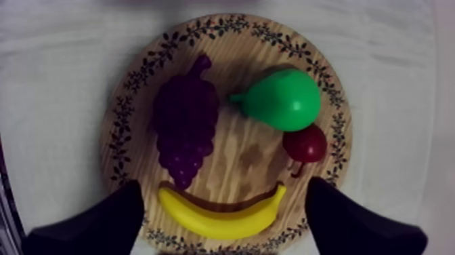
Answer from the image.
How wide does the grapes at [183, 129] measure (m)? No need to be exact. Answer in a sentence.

The breadth of the grapes at [183, 129] is about 0.06 metres.

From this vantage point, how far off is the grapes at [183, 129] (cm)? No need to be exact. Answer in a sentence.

The camera sees the grapes at [183, 129] at a depth of 23 centimetres.

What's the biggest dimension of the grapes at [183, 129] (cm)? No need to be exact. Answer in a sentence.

The real-world length of the grapes at [183, 129] comes to approximately 12 centimetres.

